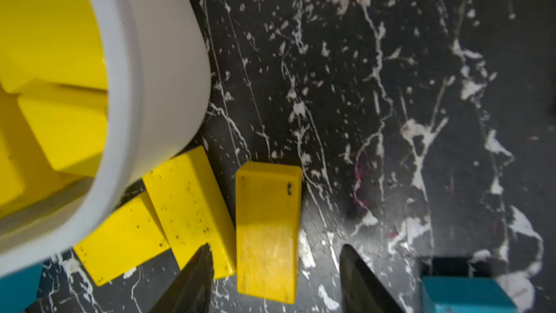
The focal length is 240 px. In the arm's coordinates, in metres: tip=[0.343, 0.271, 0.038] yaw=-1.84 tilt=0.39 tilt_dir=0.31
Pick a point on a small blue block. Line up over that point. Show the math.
Small blue block: pixel (462, 301)
Where the gripper would land: (284, 239)
Error right in the picture ≈ 0.074 m
Error up in the picture ≈ -0.017 m
Picture right, in the arm's axes = (cos(yaw), sin(yaw)) = (cos(-1.84), sin(-1.84)) = (-0.266, -0.964)
Picture up, in the arm's axes = (-sin(yaw), cos(yaw)) = (0.964, -0.266)
Move = error right × picture right + error up × picture up = 0.074 × (-0.266, -0.964) + (-0.017) × (0.964, -0.266) = (-0.036, -0.067) m
Goal = tip + move = (0.343, 0.271) + (-0.036, -0.067) = (0.307, 0.204) m
Length of the move = √((-0.036)² + (-0.067)²) = 0.076 m
Lined up before the move (within 0.02 m)? 0.076 ≥ 0.02, so no
